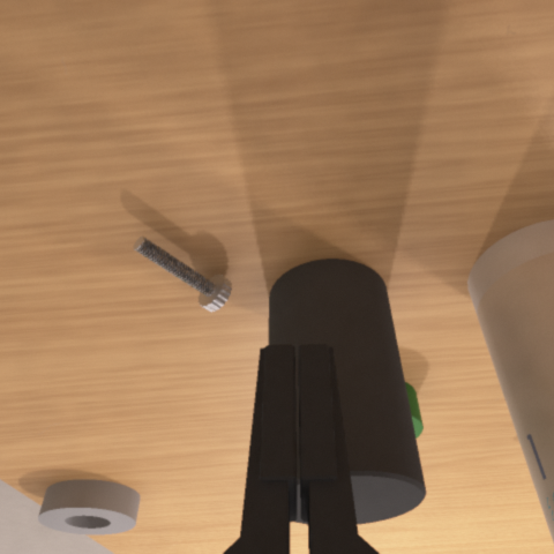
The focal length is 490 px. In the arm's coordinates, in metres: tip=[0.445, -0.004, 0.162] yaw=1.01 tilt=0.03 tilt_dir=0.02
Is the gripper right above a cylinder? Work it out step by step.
Cylinder: pixel (365, 376)
Where the gripper would land: (291, 193)
Gap right in the image ~ 0.022 m
Gap up in the image ~ -0.031 m
Image right, in the arm's axes = (cos(yaw), sin(yaw)) = (cos(1.01), sin(1.01)) = (0.532, 0.847)
Image up, in the arm's axes = (-sin(yaw), cos(yaw)) = (-0.847, 0.532)
Move = gap right * image right + gap up * image up = 0.022 * (0.532, 0.847) + (-0.031) * (-0.847, 0.532) = (0.038, 0.002) m
Target = tip + move = (0.445, -0.004) + (0.038, 0.002) = (0.483, -0.002) m
Length of the move = sqrt(0.038**2 + 0.002**2) = 0.038 m
Lined up (within 0.02 m)? 0.038 >= 0.02, so no
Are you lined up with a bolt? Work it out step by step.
Bolt: pixel (208, 289)
Where the gripper would land: (291, 193)
Gap right in the image ~ -0.032 m
Gap up in the image ~ -0.038 m
Image right, in the arm's axes = (cos(yaw), sin(yaw)) = (cos(1.01), sin(1.01)) = (0.532, 0.847)
Image up, in the arm's axes = (-sin(yaw), cos(yaw)) = (-0.847, 0.532)
Move = gap right * image right + gap up * image up = -0.032 * (0.532, 0.847) + (-0.038) * (-0.847, 0.532) = (0.015, -0.047) m
Target = tip + move = (0.445, -0.004) + (0.015, -0.047) = (0.460, -0.051) m
Length of the move = sqrt(0.015**2 + (-0.047)**2) = 0.049 m
Lined up (within 0.02 m)? 0.049 >= 0.02, so no
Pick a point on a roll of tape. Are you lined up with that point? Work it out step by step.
Roll of tape: pixel (89, 502)
Where the gripper would land: (291, 193)
Gap right in the image ~ -0.144 m
Gap up in the image ~ -0.254 m
Image right, in the arm's axes = (cos(yaw), sin(yaw)) = (cos(1.01), sin(1.01)) = (0.532, 0.847)
Image up, in the arm's axes = (-sin(yaw), cos(yaw)) = (-0.847, 0.532)
Move = gap right * image right + gap up * image up = -0.144 * (0.532, 0.847) + (-0.254) * (-0.847, 0.532) = (0.139, -0.257) m
Target = tip + move = (0.445, -0.004) + (0.139, -0.257) = (0.584, -0.261) m
Length of the move = sqrt(0.139**2 + (-0.257)**2) = 0.292 m
Lined up (within 0.02 m)? 0.292 >= 0.02, so no
